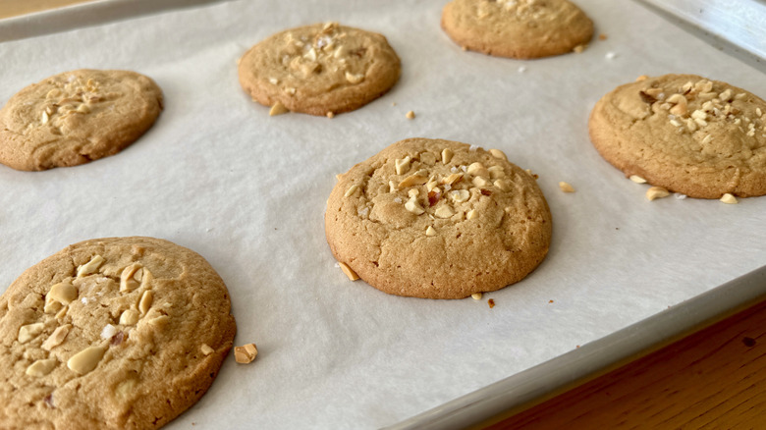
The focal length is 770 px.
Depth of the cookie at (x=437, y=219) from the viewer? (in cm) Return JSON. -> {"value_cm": 29.3}
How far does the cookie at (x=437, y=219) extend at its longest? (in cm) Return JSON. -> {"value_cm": 8.5}
